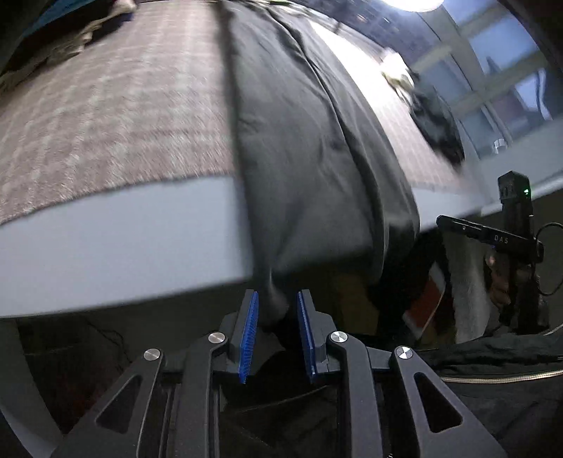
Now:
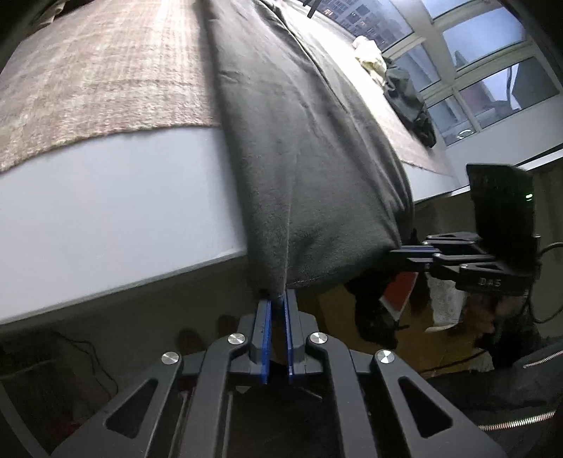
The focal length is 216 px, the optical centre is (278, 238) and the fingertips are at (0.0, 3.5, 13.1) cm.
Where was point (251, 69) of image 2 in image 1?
[268, 112]
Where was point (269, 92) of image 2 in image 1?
[284, 132]
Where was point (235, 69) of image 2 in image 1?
[253, 116]
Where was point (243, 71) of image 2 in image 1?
[260, 117]
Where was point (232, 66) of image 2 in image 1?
[252, 112]
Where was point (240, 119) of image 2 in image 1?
[256, 165]
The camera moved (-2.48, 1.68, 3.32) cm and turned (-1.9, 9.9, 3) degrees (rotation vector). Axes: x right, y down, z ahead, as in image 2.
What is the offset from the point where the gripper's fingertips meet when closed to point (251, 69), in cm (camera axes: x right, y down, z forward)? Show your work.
In image 1: (268, 112)
Lens distortion: too large to triangulate
Depth ~ 12.8 cm
Right of the camera ~ -2.1 cm
Down from the camera ~ -13.0 cm
Offset = (right, down, depth) - fingertips = (-2.1, -13.0, 12.8) - (0.0, 3.5, 13.1) = (-2.1, -16.5, -0.3) cm
Between the fingers? no
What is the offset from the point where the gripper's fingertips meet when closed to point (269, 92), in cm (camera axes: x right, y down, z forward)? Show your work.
In image 1: (284, 132)
Lens distortion: too large to triangulate
Depth ~ 13.4 cm
Right of the camera ~ -0.7 cm
Down from the camera ~ -10.9 cm
Offset = (right, down, depth) - fingertips = (-0.7, -10.9, 13.4) - (0.0, 3.5, 13.1) = (-0.7, -14.4, 0.3) cm
Between the fingers? no
